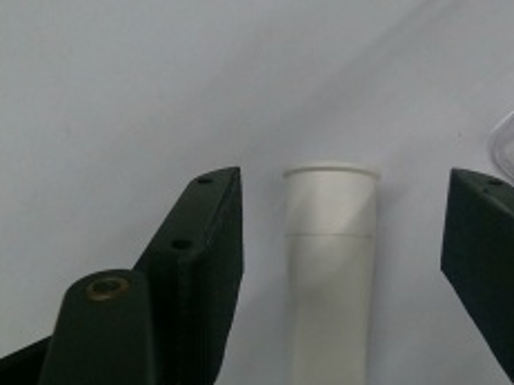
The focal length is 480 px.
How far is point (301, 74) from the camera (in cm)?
15.3
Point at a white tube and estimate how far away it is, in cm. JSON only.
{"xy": [328, 303], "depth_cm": 11.7}
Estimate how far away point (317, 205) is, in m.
0.120
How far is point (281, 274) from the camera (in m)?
0.143
